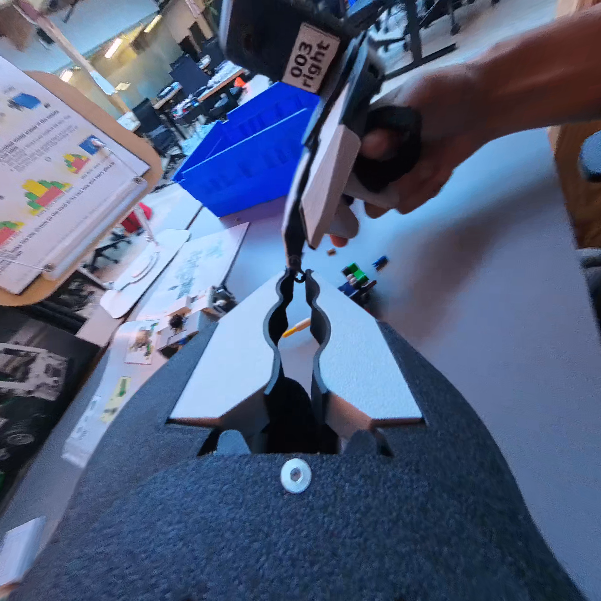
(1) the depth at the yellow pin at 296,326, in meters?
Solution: Estimated at 0.23 m.
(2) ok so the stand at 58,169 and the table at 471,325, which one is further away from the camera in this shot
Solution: The stand is further.
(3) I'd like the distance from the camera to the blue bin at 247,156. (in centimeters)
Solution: The camera is 37 cm from the blue bin at 247,156.
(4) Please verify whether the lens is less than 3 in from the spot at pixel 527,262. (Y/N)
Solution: N
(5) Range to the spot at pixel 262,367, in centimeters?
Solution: 8 cm or so.
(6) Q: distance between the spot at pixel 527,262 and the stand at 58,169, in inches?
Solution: It comes to 24 in.
